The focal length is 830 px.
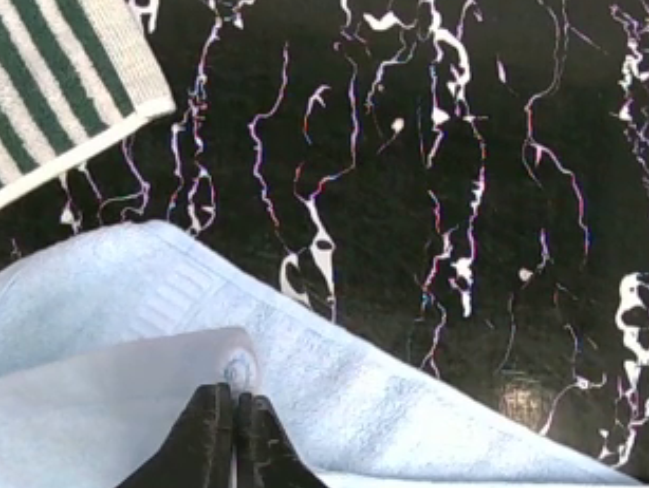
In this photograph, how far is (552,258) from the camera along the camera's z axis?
1.294 feet

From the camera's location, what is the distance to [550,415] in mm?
383

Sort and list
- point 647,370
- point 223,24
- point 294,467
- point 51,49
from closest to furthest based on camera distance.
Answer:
point 294,467, point 51,49, point 223,24, point 647,370

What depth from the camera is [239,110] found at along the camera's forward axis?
0.36 m

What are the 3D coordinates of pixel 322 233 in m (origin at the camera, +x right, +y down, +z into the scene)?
(-0.002, -0.004, 0.362)

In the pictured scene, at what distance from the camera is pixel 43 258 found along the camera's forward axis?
304 mm

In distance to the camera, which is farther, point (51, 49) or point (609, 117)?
point (609, 117)

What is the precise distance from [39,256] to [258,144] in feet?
0.35

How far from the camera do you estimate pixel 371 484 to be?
34.7 cm

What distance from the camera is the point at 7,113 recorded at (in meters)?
0.32

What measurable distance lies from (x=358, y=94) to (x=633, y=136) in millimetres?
140

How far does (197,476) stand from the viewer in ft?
0.32

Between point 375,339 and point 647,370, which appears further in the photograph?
point 647,370

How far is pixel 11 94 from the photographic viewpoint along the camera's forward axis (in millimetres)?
324

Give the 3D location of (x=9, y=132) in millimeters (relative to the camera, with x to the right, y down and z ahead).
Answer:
(-126, -45, 324)

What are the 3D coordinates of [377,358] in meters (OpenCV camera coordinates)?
(0.022, 0.050, 0.359)

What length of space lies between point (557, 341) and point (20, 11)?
0.28 metres

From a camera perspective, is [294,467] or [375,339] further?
[375,339]

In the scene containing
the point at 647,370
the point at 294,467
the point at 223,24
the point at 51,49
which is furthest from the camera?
the point at 647,370

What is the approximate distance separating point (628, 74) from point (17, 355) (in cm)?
31.4

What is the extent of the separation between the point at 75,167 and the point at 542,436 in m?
0.24

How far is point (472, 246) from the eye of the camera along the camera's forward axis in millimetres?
383

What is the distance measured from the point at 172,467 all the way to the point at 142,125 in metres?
0.26
